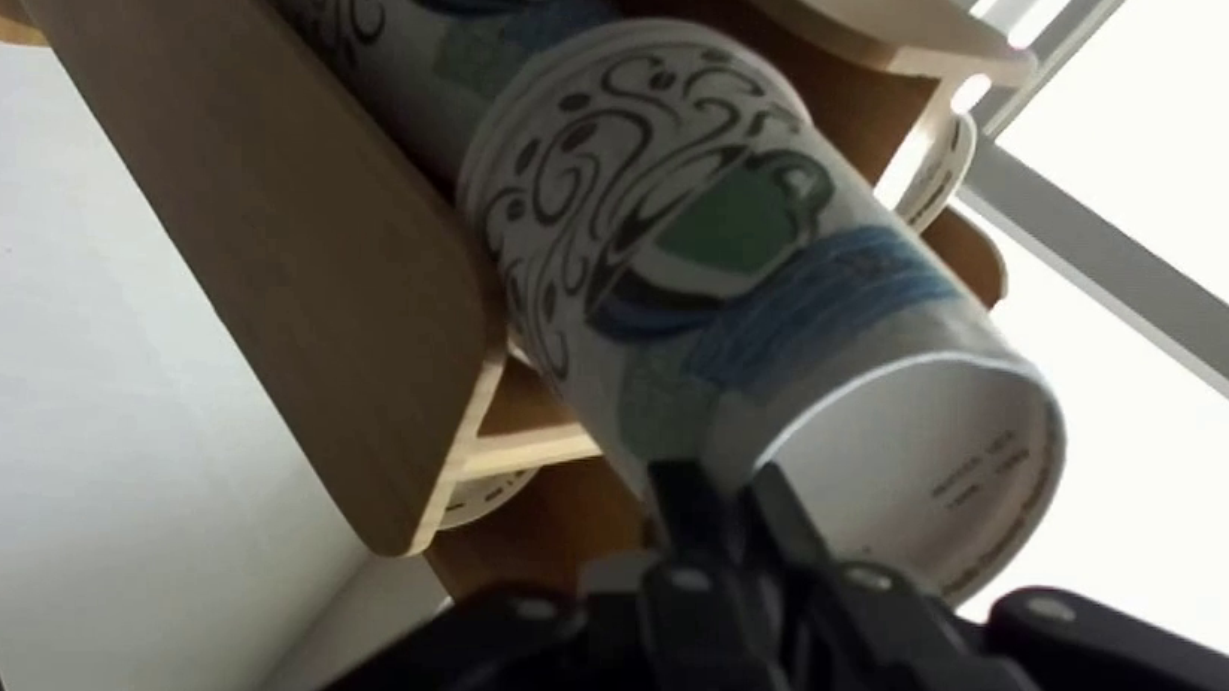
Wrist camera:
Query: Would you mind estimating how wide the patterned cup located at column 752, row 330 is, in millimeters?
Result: About 63 mm, judging by the image.
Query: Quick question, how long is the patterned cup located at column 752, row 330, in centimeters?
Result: Roughly 13.1 cm.
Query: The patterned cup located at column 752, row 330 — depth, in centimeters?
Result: Approximately 17.2 cm.
